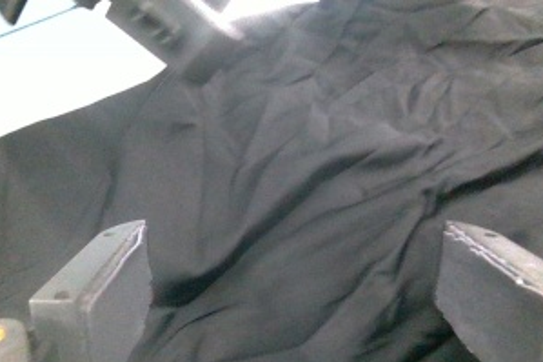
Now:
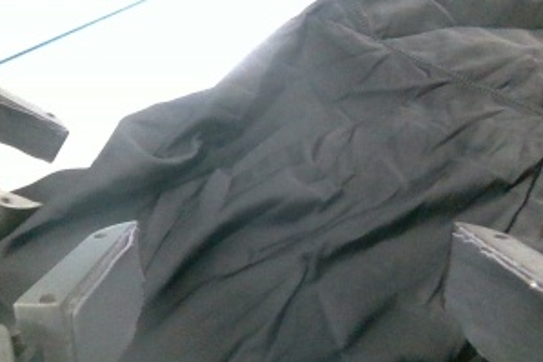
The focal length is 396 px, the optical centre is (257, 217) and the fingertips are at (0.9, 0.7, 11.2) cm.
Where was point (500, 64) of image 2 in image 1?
out of view
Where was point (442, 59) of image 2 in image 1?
out of view
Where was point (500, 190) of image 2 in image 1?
out of view
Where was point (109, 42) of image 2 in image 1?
out of view
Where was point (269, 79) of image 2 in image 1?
[358, 22]
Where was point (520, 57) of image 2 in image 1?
out of view
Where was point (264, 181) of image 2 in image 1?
[360, 124]
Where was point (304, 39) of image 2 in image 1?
out of view
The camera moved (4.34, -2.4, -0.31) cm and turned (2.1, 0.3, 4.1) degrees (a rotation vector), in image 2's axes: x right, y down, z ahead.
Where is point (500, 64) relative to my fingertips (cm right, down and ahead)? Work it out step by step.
Same point in image 1: out of view, so can't triangulate
Depth ~ 21.8 cm
Right of the camera = (x - centre x) * depth / focal length = (500 - 257) * 21.8 / 396 = 13.4 cm
Down from the camera = (y - centre y) * depth / focal length = (64 - 217) * 21.8 / 396 = -8.4 cm
Offset = (right, down, depth) - fingertips = (13.4, -8.4, 21.8) - (0.9, 0.7, 11.2) = (12.5, -9.1, 10.6) cm
Between the fingers? no
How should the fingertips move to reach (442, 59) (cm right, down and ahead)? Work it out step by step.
Same point in image 1: out of view, so can't triangulate
Depth ~ 22.6 cm
Right of the camera ~ 10.7 cm
Down from the camera ~ -9.1 cm
Offset = (right, down, depth) - fingertips = (10.7, -9.1, 22.6) - (0.9, 0.7, 11.2) = (9.8, -9.8, 11.4) cm
Between the fingers? no
